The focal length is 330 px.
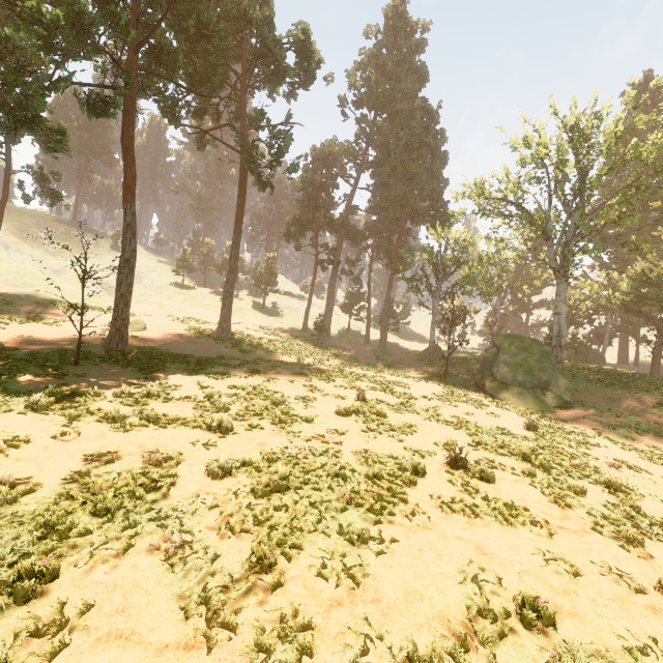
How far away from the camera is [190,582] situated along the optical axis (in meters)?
4.82

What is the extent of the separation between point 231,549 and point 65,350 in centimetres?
1834

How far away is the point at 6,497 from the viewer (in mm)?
5773

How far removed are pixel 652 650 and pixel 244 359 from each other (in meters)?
21.2

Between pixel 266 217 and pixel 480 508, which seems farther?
pixel 266 217

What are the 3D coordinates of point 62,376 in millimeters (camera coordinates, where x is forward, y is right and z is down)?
(12938, -10492, 1759)

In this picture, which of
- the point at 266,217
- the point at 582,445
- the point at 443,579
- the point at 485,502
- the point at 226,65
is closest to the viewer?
the point at 443,579

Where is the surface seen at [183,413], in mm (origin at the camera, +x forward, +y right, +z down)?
(11195, -4985, 2781)

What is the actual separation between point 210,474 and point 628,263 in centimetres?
5831

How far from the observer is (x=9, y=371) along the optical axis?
41.7 ft

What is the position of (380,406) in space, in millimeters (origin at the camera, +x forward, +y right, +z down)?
(15844, 2352, 3590)

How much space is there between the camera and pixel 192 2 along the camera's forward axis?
75.2 ft

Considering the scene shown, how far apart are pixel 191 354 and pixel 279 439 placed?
14296mm

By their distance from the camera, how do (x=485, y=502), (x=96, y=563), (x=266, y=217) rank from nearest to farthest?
1. (x=96, y=563)
2. (x=485, y=502)
3. (x=266, y=217)

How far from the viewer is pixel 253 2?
22.3m

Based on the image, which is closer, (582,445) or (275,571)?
(275,571)

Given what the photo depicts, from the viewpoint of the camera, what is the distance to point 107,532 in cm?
544

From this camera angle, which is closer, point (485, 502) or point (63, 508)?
point (63, 508)

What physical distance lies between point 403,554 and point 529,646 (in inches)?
81.5

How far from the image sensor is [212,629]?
4191 millimetres

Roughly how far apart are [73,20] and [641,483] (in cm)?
3134

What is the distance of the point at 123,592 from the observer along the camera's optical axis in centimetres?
452

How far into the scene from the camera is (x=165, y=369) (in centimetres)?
1675
